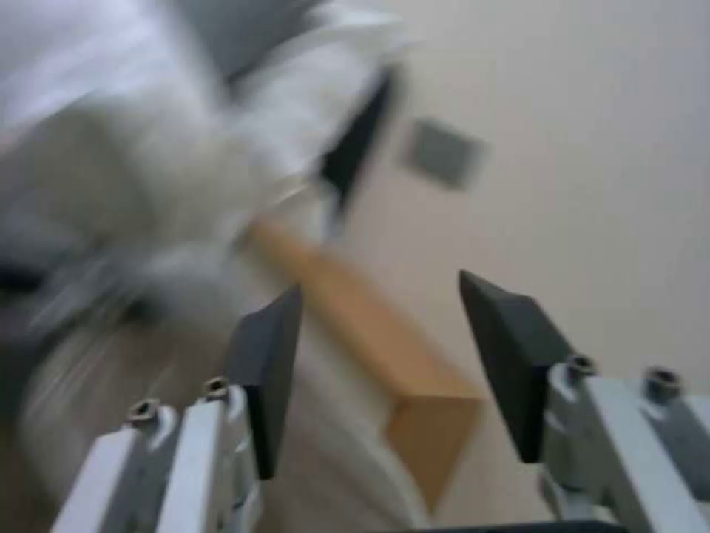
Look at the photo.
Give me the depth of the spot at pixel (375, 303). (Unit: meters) 0.76 m
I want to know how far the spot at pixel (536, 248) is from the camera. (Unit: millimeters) 679 mm
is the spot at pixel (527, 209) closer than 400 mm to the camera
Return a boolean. false
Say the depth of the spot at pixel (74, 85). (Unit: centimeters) 38 cm
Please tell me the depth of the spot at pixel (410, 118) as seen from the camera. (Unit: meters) 0.89 m
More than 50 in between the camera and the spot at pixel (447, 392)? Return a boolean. false
